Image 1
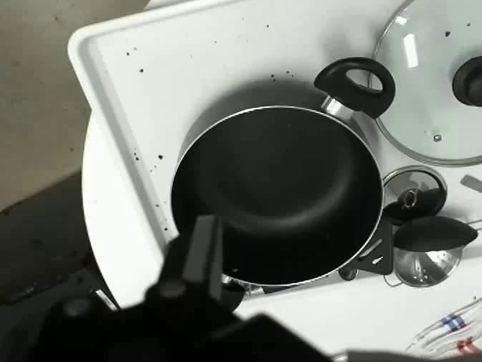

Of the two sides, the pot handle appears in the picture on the right.
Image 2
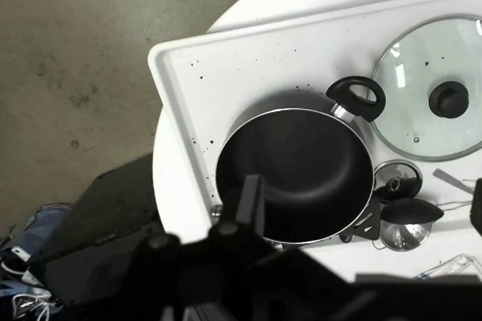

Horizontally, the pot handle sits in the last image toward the right.
